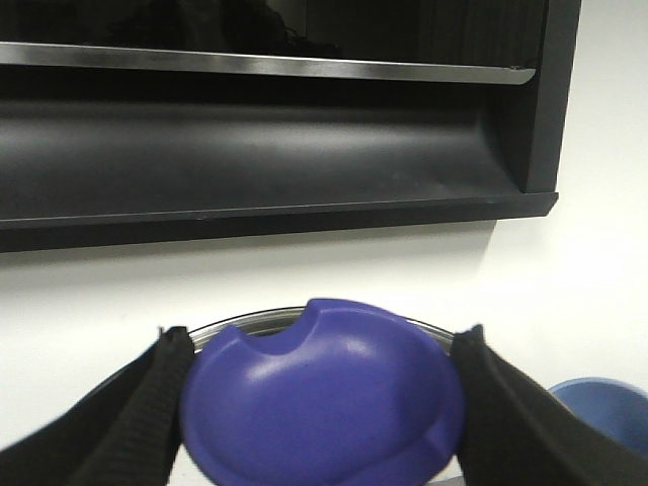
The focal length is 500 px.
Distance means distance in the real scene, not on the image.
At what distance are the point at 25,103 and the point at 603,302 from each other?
613 millimetres

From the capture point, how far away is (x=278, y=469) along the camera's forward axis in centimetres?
9.5

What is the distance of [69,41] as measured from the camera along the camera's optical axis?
1.117 feet

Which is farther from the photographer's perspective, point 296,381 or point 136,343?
point 136,343

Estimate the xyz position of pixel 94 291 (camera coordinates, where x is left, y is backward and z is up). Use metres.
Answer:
(0.187, -0.409, -0.056)

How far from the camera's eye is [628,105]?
0.565 m

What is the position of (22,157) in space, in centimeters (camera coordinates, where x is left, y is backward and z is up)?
(20.5, -34.3, 4.5)

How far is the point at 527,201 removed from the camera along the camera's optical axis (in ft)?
1.515

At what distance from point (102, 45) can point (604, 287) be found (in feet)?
1.886

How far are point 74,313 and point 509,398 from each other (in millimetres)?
402

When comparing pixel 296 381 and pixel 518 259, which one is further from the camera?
pixel 518 259

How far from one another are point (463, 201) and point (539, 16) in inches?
6.82

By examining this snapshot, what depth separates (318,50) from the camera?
40.4 centimetres

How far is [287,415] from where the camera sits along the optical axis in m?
0.100

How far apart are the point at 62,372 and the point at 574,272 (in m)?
0.530

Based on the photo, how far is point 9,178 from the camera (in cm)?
33.6

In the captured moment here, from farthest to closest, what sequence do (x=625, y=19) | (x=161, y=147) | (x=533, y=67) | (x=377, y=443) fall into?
(x=625, y=19) > (x=533, y=67) > (x=161, y=147) > (x=377, y=443)

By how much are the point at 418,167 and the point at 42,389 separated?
366 millimetres

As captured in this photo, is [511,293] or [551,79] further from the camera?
[511,293]

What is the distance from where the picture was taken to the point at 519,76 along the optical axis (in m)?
0.447

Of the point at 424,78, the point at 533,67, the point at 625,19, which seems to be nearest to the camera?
the point at 424,78

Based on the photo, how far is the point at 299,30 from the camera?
1.299 ft

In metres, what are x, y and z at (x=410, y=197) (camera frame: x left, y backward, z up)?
(-0.074, -0.431, 0.022)
